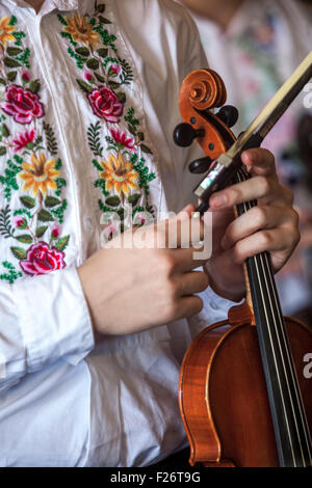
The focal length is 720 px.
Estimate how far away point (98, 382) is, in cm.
55.9
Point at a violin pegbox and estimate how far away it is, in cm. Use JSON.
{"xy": [204, 117], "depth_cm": 61.3}
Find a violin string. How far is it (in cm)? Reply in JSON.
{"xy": [271, 344], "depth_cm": 58.0}
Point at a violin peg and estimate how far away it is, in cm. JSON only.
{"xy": [186, 134], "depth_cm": 59.2}
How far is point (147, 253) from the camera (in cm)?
53.8
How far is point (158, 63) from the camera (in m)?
0.68
